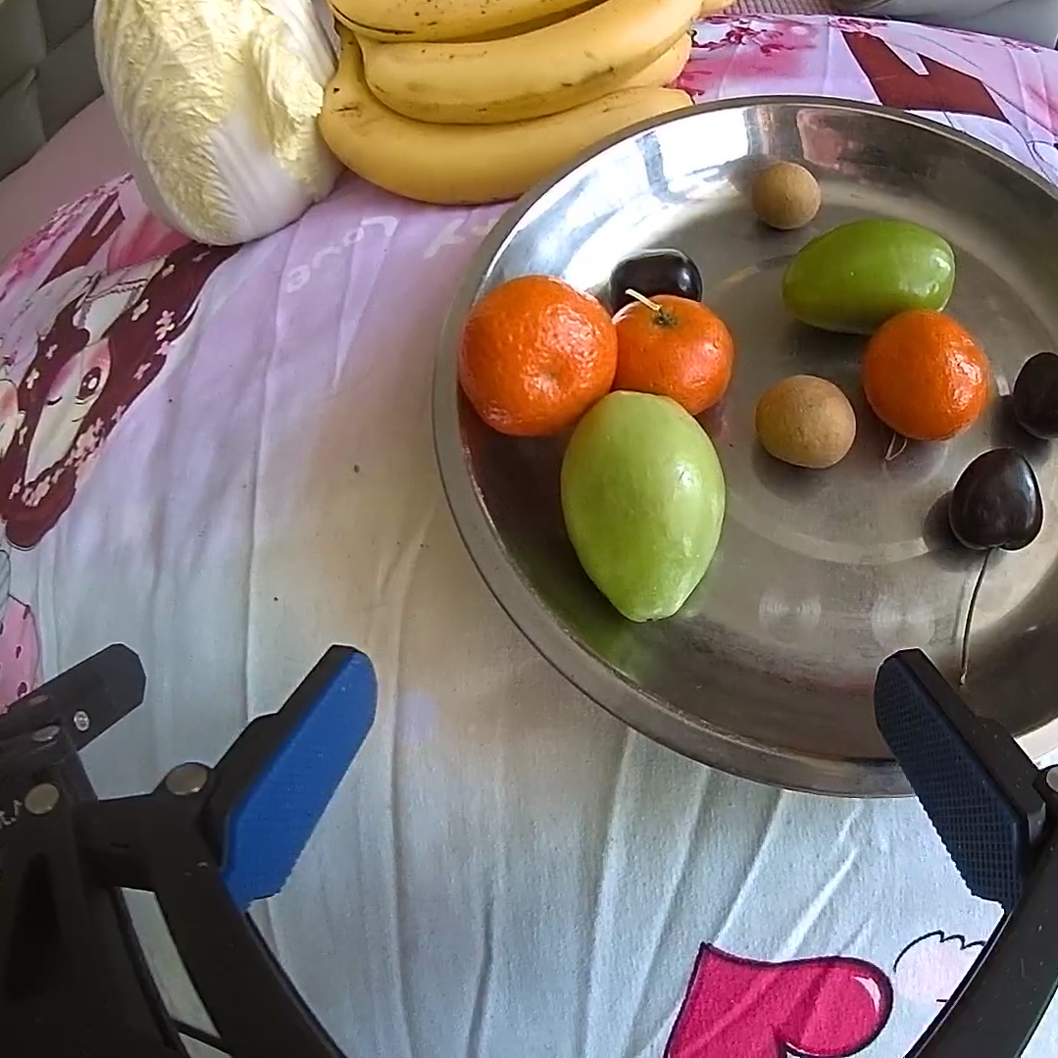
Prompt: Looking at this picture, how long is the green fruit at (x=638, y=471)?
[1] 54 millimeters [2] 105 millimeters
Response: 1

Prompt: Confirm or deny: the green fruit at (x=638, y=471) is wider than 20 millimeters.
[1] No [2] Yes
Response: 2

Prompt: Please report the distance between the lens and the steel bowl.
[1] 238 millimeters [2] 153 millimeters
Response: 2

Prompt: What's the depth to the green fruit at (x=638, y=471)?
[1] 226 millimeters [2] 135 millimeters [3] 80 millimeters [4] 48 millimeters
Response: 2

